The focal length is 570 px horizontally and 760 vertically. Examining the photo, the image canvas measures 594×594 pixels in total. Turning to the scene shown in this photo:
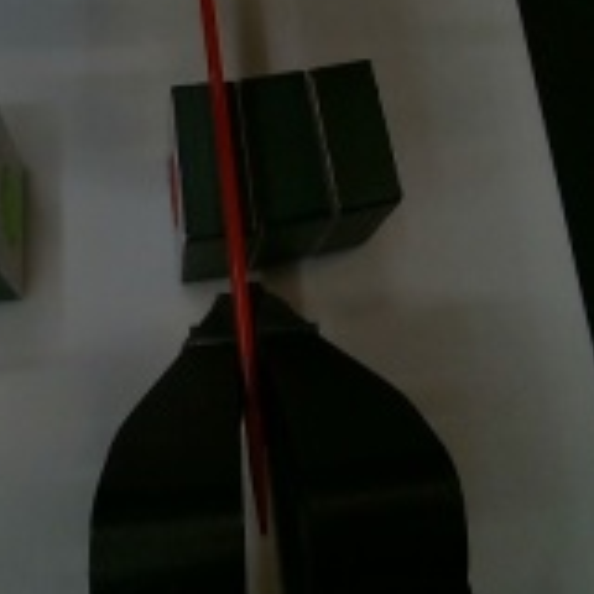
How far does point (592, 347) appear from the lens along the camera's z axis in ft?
0.668

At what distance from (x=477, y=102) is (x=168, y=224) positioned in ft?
0.373

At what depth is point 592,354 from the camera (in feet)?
0.668

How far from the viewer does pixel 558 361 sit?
0.200 meters

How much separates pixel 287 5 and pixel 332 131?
66 mm

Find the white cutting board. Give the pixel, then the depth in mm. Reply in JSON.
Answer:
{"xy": [517, 324], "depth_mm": 199}

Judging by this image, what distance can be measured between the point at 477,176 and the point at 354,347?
0.064 metres

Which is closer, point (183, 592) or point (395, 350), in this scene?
point (183, 592)

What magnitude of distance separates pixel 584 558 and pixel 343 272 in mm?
100

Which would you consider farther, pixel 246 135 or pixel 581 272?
pixel 581 272

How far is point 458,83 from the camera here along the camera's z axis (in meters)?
0.208

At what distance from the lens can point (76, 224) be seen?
0.172 m

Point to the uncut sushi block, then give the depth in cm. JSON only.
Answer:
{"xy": [272, 168], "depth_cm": 14.6}

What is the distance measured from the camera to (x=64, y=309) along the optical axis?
0.552ft

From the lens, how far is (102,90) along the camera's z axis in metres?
0.180

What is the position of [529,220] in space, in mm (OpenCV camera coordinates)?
(79, -20, 206)

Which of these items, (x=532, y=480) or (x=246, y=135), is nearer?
(x=246, y=135)

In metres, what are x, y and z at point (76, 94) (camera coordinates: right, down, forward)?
(-0.072, -0.050, 0.178)

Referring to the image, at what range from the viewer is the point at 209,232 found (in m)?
0.139
